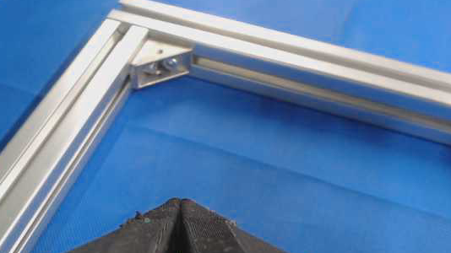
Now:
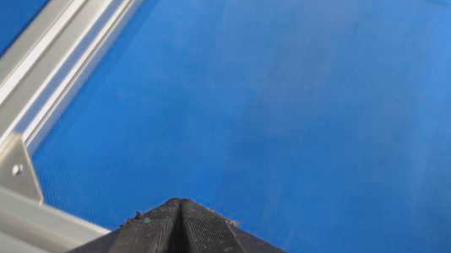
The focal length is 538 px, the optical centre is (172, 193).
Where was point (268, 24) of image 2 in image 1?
hidden
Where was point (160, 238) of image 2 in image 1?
on the gripper
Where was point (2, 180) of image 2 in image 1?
out of view
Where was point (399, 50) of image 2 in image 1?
out of view
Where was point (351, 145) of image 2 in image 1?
out of view
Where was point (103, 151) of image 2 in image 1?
out of view
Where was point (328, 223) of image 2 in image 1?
out of view
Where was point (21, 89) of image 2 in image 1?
out of view
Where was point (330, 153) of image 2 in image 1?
out of view
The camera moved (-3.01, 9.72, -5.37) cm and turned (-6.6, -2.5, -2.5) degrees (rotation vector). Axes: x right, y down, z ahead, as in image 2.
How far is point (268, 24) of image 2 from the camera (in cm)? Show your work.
Match in image 1: hidden, so can't triangulate
Depth ~ 30.9 cm
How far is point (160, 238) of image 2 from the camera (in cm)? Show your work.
Match in image 1: it moves with the camera, so can't triangulate
Depth ~ 10.9 cm
